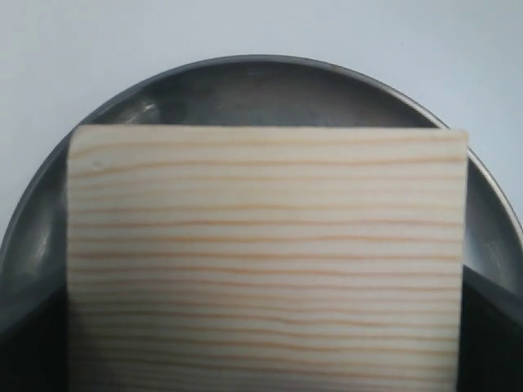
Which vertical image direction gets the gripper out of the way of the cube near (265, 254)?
down
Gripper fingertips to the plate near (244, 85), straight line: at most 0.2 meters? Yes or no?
yes
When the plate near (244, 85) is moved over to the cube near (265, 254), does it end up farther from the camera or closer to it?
closer
